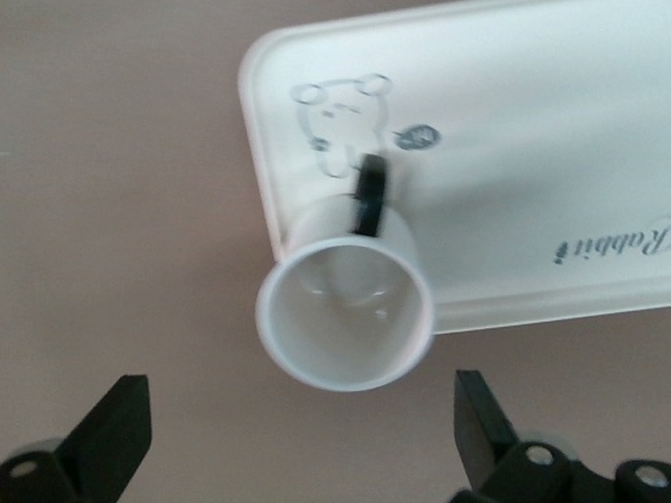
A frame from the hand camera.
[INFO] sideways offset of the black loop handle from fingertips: 0.03 m to the right.
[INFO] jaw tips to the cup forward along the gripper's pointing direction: 0.20 m.
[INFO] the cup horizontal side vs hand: Right.
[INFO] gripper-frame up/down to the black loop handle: 0.06 m up.
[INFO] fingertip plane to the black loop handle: 0.17 m.
